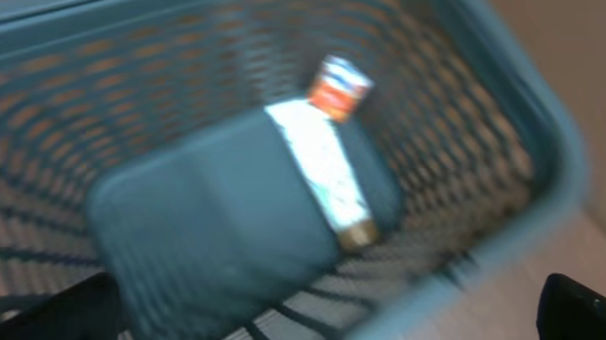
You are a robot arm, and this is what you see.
Q1. Say the depth of the spot at <73, 135>. Answer in a sentence.
A1. The camera is separated from the spot at <73, 135> by 15.0 inches.

Q2. distance from the spot at <141, 75> to the spot at <73, 135>? Reply in plain English.
A2. Straight-line distance, the spot at <141, 75> to the spot at <73, 135>: 3.6 inches.

Q3. Length of the straight line joining the spot at <384, 157> and the spot at <310, 59>? Answer in a sentence.
A3. In the real scene, the spot at <384, 157> and the spot at <310, 59> are separated by 6.7 inches, point to point.

Q4. How far away does the spot at <141, 75> sit from the point where this was shot? Answer in a sentence.
A4. The spot at <141, 75> appears at a camera distance of 14.1 inches.

Q5. What's the depth to the spot at <604, 203>? Answer in a sentence.
A5. In this image, the depth of the spot at <604, 203> is roughly 24.1 inches.

Q6. I'd like the distance from the camera to the spot at <428, 197>. Answer in a sentence.
A6. The range from the camera to the spot at <428, 197> is 19.1 inches.

